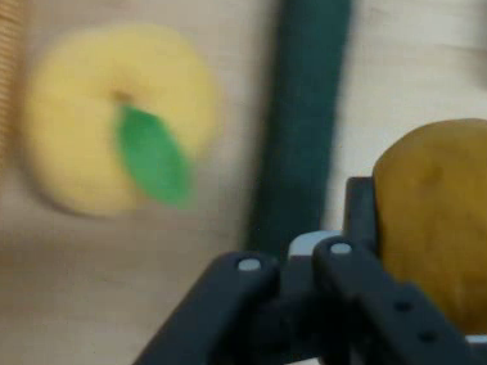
open gripper how much for the green leaf? Round it. Spell it out.
Two centimetres.
The brownish-yellow potato at x=483, y=220 to the green leaf at x=154, y=160, how far? Round it. Spell it out.
Sixteen centimetres.
Which lies at a shorter distance from the camera: the brownish-yellow potato or the green leaf?
The brownish-yellow potato.
The green leaf: how long? Round it. Spell it out.
Four centimetres.
